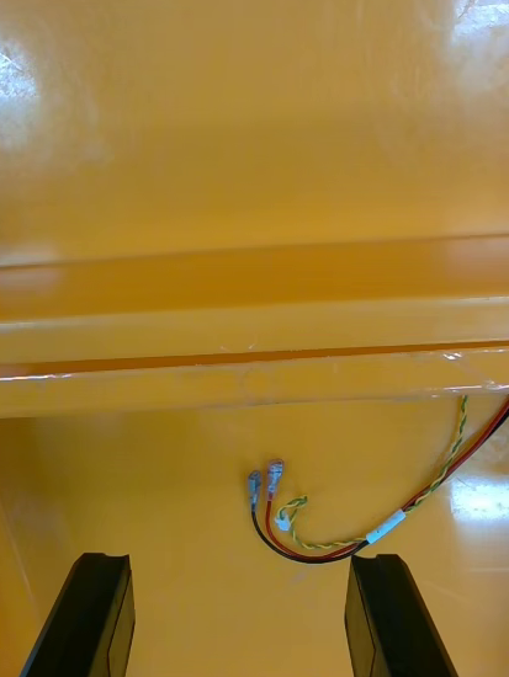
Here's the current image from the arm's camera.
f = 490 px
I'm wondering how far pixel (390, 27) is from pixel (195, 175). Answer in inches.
That's roughly 3.5 inches.
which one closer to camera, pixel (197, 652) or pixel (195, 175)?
Pixel (195, 175).
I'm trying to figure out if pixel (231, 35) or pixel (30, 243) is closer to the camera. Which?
Pixel (231, 35) is nearer.
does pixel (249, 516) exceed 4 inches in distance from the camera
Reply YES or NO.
YES
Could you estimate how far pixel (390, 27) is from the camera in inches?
6.8 inches.
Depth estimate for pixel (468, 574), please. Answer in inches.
The camera is 10.2 inches from pixel (468, 574).
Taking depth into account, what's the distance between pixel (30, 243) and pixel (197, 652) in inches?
9.9 inches or so.
